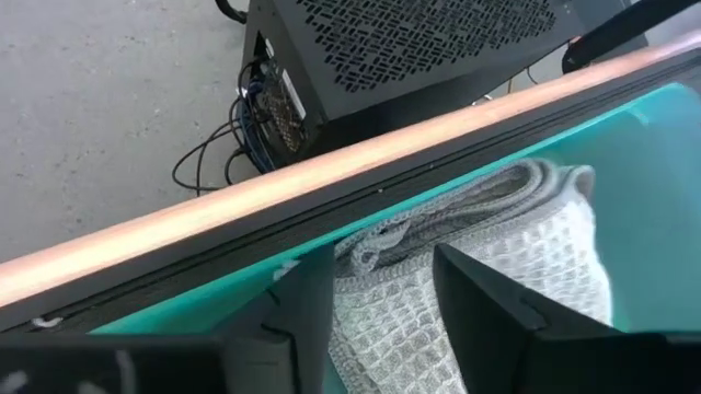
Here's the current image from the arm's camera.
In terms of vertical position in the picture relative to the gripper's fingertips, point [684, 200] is further up.
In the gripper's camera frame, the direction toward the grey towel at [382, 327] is down.
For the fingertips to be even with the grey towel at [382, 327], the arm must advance 0.9 in.
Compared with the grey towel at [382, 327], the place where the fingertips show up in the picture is higher.
